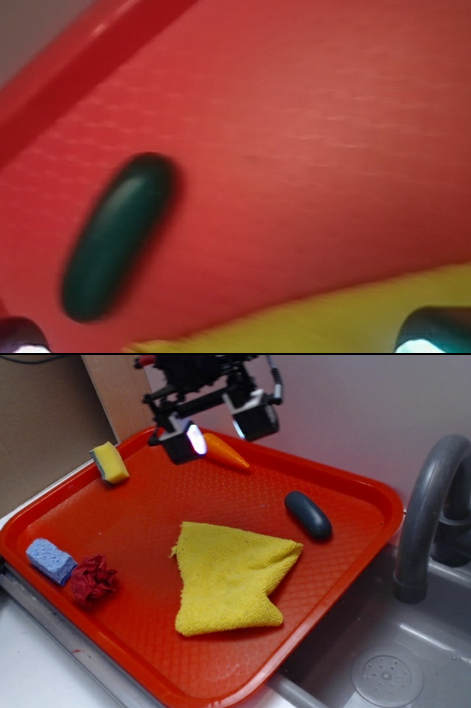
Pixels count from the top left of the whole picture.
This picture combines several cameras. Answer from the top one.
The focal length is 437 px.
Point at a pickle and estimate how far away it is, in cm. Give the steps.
Position in the image: (118, 233)
Edges: (70, 318), (161, 156)
Apparent span = √((161 − 70)² + (318 − 156)²) = 186 px
Real span ≈ 8.0 cm
Distance = focal length × real span / apparent span = 437 × 8.0 / 186 = 18.8 cm
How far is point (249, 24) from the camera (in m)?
0.168
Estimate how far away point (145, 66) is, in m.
0.181
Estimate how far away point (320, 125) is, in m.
0.164
